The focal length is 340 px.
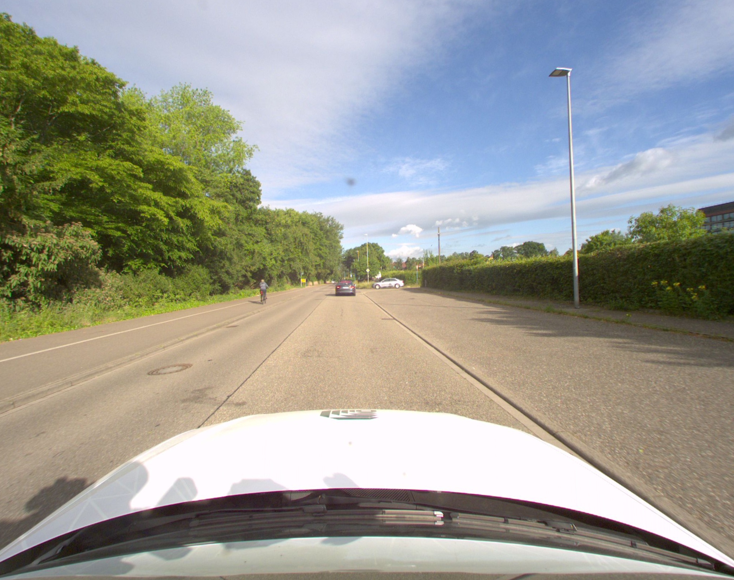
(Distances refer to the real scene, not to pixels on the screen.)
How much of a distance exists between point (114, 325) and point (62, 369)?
7.39 meters

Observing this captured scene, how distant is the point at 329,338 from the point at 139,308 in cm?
1215

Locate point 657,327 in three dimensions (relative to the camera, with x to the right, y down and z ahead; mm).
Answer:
(6774, 859, 8630)

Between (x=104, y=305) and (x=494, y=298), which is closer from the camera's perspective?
(x=104, y=305)

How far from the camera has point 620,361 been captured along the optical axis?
606 cm

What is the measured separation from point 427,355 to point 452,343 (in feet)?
4.32

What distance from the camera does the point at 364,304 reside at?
21615mm

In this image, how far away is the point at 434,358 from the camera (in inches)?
275

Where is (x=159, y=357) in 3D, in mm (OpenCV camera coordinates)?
(-4909, 1571, 7827)

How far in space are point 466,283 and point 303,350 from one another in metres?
20.1

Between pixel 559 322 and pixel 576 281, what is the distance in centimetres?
298

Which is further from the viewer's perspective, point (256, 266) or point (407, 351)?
point (256, 266)

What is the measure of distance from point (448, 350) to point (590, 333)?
3.72 meters

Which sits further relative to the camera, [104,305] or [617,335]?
[104,305]

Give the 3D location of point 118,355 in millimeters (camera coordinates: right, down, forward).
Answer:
(-5729, 1483, 7552)

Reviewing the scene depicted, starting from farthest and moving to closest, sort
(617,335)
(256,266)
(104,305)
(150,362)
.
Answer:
(256,266) > (104,305) > (617,335) > (150,362)

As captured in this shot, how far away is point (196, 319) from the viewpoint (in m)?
14.5

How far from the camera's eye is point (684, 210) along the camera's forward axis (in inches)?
506

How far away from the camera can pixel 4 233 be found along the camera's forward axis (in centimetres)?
975

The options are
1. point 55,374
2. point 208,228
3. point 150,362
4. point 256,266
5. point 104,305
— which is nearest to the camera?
point 55,374

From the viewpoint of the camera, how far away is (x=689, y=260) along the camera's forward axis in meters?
9.47

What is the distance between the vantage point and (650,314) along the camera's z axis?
10451mm

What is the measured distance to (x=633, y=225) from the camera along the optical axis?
13.2 m
